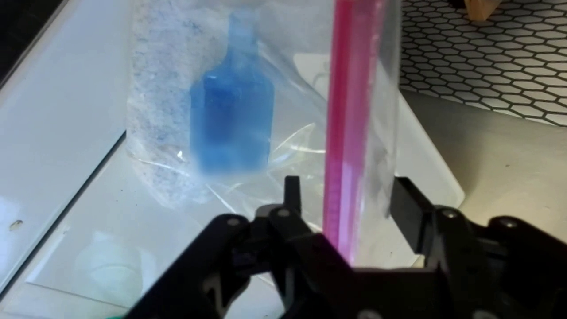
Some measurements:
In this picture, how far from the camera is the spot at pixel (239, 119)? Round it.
It's 0.33 meters away.

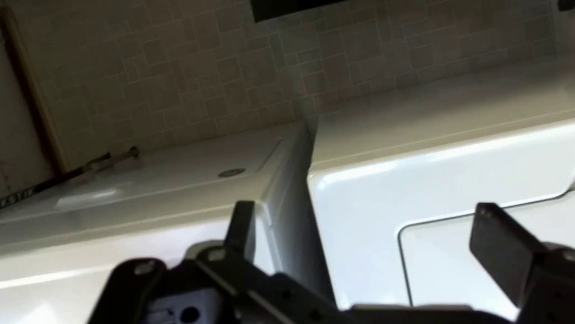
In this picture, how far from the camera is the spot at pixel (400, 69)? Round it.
It's 1.08 meters away.

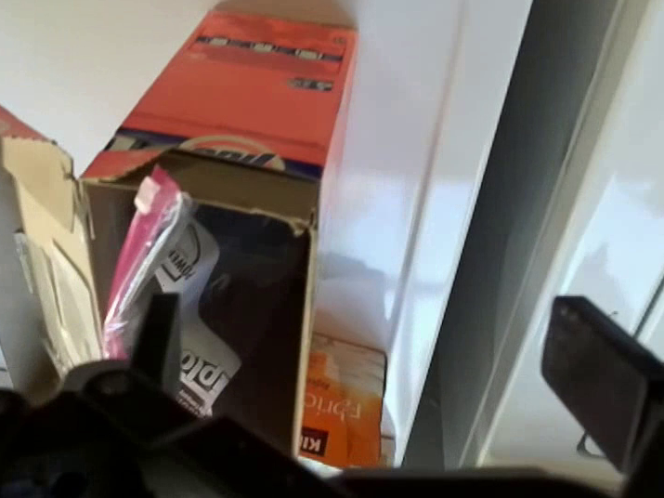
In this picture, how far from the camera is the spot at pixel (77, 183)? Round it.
It's 0.28 meters away.

